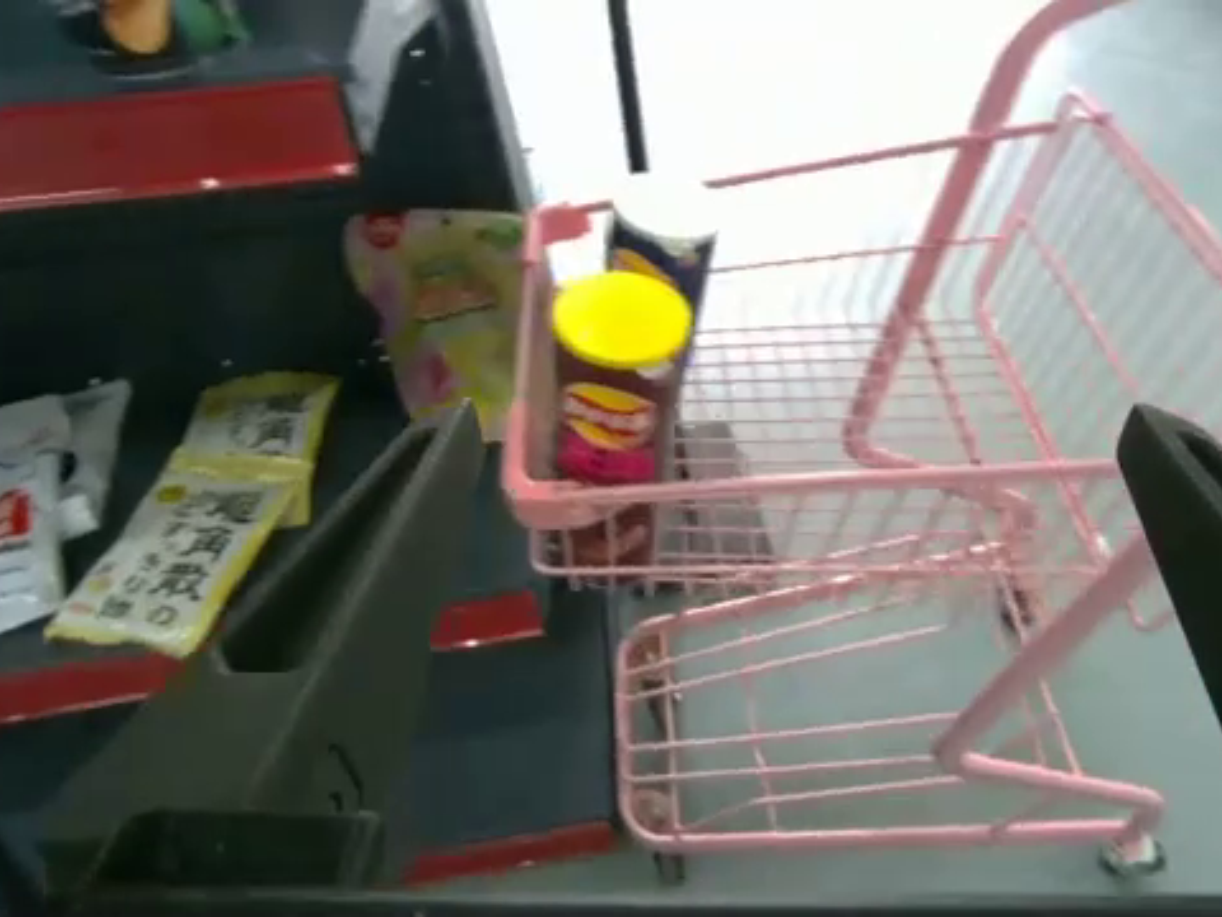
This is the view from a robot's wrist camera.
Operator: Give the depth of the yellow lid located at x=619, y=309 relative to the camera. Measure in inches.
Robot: Approx. 16.4 inches.
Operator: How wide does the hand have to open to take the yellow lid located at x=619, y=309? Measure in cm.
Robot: Approx. 6.7 centimetres.
